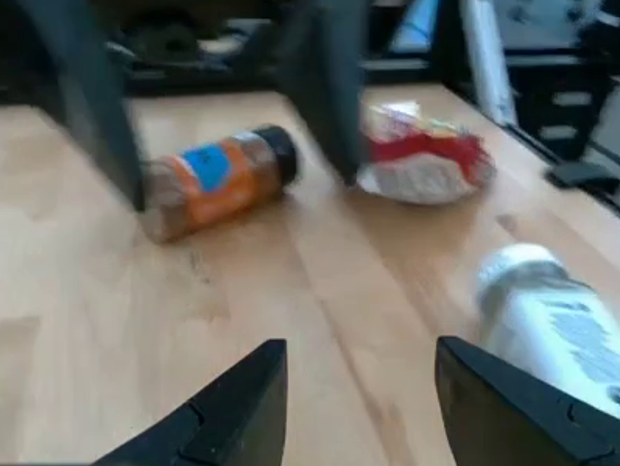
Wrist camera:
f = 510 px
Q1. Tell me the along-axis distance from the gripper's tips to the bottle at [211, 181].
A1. Around 19.3 centimeters.

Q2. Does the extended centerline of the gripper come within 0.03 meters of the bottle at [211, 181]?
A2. No.

